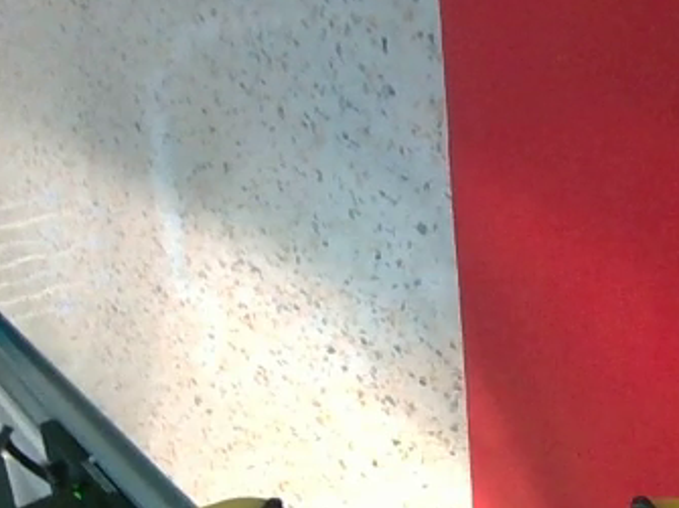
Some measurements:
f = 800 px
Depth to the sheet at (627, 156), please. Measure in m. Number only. 0.149
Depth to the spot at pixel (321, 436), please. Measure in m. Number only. 0.285
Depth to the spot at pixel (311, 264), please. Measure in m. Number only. 0.260
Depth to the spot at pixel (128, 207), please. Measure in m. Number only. 0.377
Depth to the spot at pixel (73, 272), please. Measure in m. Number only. 0.475
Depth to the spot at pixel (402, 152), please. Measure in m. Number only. 0.208
